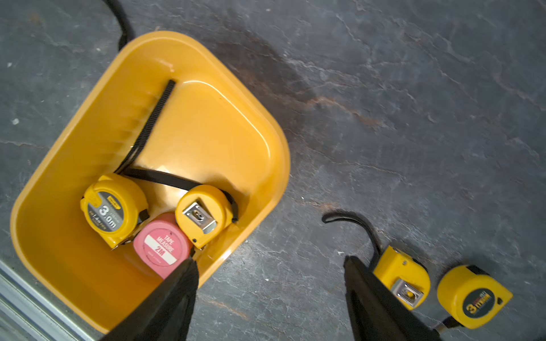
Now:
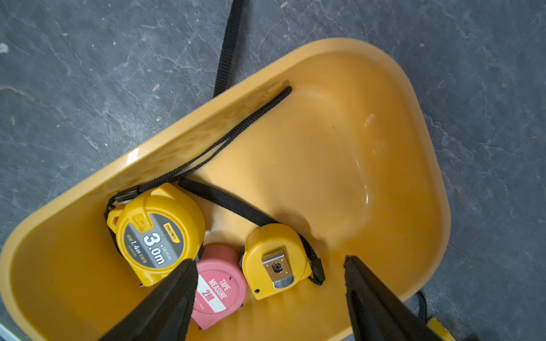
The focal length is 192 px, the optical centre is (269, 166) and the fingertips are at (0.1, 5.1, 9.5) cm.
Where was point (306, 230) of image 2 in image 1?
[227, 185]
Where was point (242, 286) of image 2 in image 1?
[182, 238]
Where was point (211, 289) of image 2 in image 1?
[160, 245]
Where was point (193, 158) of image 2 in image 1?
[129, 152]
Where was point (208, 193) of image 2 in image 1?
[145, 175]
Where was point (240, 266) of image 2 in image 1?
[176, 222]
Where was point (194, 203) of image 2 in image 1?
[132, 182]
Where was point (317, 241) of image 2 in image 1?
[240, 191]
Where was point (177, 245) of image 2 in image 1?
[119, 211]
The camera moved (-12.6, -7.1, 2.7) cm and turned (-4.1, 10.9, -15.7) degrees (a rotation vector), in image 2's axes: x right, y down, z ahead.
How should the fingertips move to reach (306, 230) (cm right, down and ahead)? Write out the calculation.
Match in image 1: (227, 185)
Lens distortion: small
Without the rotation = (227, 185) rotated by (4.1, -10.9, 15.7) degrees = (185, 154)
Disparity in x = 185 − 306 = -121 px
Pixels from centre = 185 − 269 = -84 px
Depth = (focal length × move right − pixels from centre × move ahead) / disparity = (192 × (-12.6) − (-84) × 2.7) / (-121) = (-2419.2 − (-226.8)) / (-121) = -2192.4 / (-121) = 18.1 cm
Right of the camera ≈ 3.5 cm
Down from the camera ≈ 5.7 cm
Offset = (right, down, depth) − fingertips = (3.5, 5.7, 18.1) − (0.1, 5.1, 9.5) = (3.4, 0.6, 8.6) cm
Would closing now pinch that exact spot? no
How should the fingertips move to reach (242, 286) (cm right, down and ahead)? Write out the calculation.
Match in image 1: (182, 238)
Lens distortion: small
Without the rotation = (182, 238) rotated by (4.1, -10.9, 15.7) degrees = (119, 197)
Disparity in x = 119 − 242 = -123 px
Pixels from centre = 119 − 269 = -150 px
Depth = (focal length × move right − pixels from centre × move ahead) / disparity = (192 × (-12.6) − (-150) × 2.7) / (-123) = (-2419.2 − (-405)) / (-123) = -2014.2 / (-123) = 16.4 cm
Right of the camera ≈ -2.3 cm
Down from the camera ≈ 9.6 cm
Offset = (right, down, depth) − fingertips = (-2.3, 9.6, 16.4) − (0.1, 5.1, 9.5) = (-2.4, 4.5, 6.9) cm
Would closing now pinch that exact spot? no
